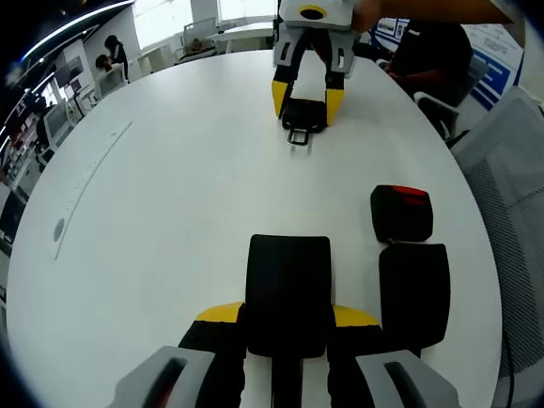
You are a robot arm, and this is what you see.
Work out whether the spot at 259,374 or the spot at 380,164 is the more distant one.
spot at 380,164
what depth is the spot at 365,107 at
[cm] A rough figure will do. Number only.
26
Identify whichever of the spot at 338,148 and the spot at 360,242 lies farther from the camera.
spot at 338,148
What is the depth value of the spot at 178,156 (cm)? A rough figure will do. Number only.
22
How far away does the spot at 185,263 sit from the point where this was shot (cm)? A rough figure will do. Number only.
14
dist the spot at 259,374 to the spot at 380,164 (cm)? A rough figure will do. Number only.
22
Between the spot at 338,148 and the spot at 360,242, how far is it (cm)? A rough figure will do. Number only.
11
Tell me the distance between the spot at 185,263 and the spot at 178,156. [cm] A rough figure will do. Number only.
13
